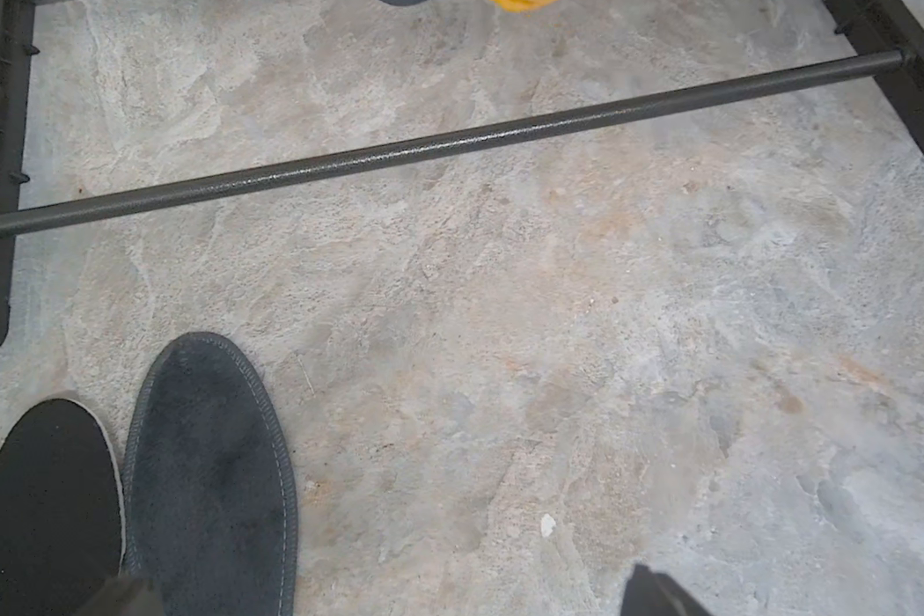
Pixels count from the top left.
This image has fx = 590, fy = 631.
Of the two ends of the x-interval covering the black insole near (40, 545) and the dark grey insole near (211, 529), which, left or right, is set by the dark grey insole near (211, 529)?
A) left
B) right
B
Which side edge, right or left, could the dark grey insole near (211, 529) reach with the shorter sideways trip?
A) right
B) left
B
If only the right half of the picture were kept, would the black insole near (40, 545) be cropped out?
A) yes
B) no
A
